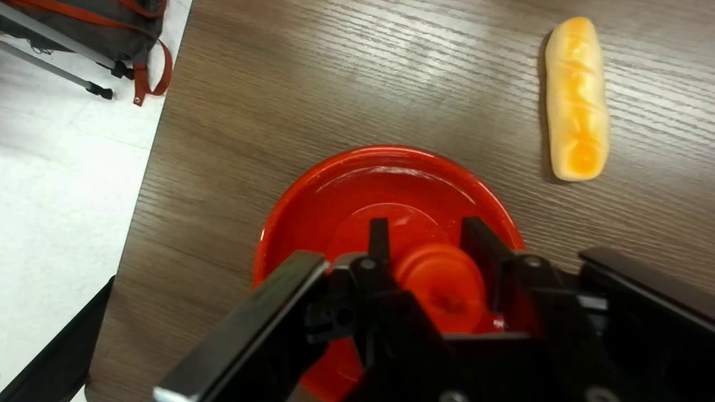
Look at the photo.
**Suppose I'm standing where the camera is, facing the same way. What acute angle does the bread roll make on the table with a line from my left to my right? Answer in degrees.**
approximately 85 degrees

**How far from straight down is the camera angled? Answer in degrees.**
approximately 9 degrees

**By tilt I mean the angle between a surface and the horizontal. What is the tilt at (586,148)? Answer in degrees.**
approximately 15 degrees

